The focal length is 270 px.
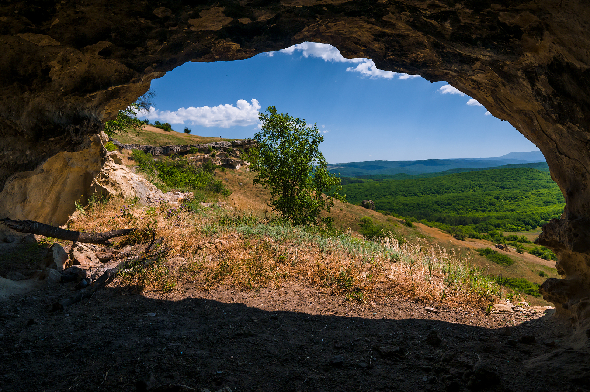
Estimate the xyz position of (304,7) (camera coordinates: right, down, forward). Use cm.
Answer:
(11, -236, 336)

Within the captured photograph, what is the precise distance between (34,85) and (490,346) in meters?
6.64

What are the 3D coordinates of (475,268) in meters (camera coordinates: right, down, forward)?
(3.43, 1.38, 5.09)

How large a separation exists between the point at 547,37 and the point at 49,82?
599 centimetres

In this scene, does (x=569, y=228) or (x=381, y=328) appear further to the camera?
(x=381, y=328)

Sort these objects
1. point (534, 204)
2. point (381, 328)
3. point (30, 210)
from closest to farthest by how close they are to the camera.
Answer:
point (381, 328) < point (30, 210) < point (534, 204)

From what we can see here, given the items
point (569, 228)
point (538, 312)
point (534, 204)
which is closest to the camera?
point (569, 228)

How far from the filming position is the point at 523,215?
6088 centimetres

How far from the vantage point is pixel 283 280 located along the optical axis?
16.2 feet

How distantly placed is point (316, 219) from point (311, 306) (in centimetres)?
1106

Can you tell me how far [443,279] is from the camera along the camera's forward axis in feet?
16.0

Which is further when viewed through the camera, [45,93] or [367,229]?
[367,229]

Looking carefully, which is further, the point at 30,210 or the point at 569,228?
the point at 30,210

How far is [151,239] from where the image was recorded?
20.4 feet

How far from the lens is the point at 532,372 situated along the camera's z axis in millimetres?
2389

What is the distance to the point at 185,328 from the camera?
325cm

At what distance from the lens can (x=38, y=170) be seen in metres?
4.59

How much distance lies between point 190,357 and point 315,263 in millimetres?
3148

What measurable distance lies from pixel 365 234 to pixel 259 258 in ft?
58.0

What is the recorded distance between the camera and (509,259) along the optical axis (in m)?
32.3

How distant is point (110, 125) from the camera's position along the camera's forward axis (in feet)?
53.4

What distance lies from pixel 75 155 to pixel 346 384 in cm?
818

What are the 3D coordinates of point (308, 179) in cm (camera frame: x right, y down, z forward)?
(71, -84, 1369)
